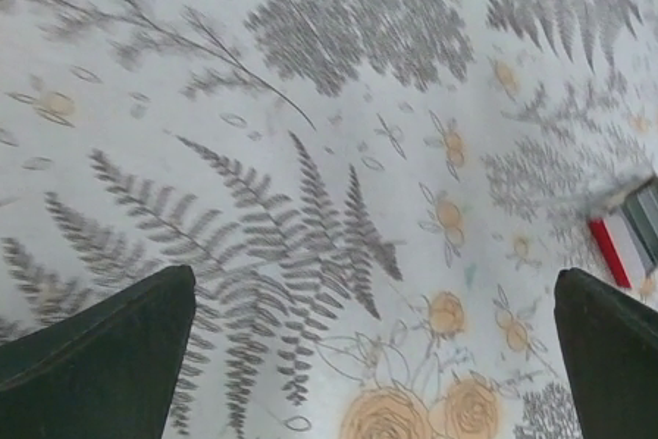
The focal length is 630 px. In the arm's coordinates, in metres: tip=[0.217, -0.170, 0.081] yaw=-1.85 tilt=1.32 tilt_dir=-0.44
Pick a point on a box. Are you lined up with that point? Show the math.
Box: at (639, 222)
Spot straight below the gripper: (254, 333)
Error right in the image ≈ 0.208 m
Error up in the image ≈ 0.080 m
Image right, in the arm's axes = (cos(yaw), sin(yaw)) = (cos(-1.85), sin(-1.85)) = (-0.276, -0.961)
Image up, in the arm's axes = (-sin(yaw), cos(yaw)) = (0.961, -0.276)
Move = error right * image right + error up * image up = 0.208 * (-0.276, -0.961) + 0.080 * (0.961, -0.276) = (0.019, -0.222) m
New position = tip + move = (0.217, -0.170) + (0.019, -0.222) = (0.236, -0.392) m
Distance to move = sqrt(0.019^2 + (-0.222)^2) = 0.223 m
Lined up (within 0.02 m)? 0.223 >= 0.02, so no
